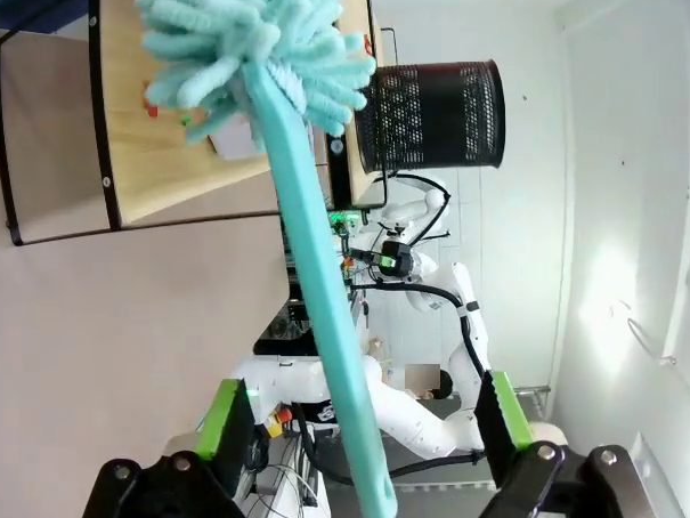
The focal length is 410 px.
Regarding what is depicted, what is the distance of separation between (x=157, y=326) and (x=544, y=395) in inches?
180.29

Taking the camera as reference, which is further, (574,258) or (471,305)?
(574,258)

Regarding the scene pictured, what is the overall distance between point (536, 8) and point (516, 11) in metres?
0.20

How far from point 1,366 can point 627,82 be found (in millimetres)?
3058

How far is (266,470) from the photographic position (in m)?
1.16

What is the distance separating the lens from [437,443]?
0.93 meters

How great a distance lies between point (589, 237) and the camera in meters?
3.10

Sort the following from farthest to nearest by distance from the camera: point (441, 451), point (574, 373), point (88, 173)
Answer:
point (574, 373) → point (441, 451) → point (88, 173)

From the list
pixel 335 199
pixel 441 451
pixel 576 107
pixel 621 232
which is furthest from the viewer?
pixel 576 107

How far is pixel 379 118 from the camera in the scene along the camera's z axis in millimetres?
273

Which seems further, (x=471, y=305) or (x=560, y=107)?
(x=560, y=107)

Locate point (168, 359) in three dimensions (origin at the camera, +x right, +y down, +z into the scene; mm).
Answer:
(-271, 153, 580)

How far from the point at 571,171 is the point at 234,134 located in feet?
12.23

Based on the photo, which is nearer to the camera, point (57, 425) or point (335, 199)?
point (335, 199)

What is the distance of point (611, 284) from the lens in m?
2.65

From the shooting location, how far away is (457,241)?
3865 millimetres

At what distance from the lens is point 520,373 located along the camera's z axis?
4168 millimetres

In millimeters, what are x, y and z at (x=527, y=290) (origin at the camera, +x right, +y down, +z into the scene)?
(1830, 308, 3862)

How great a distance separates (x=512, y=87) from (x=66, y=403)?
383.5 cm

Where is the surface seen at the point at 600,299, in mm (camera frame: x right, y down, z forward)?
(2043, 314, 2858)

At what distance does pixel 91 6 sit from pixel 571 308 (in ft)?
13.60

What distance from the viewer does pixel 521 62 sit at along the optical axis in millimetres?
3177

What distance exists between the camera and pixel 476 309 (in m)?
1.06
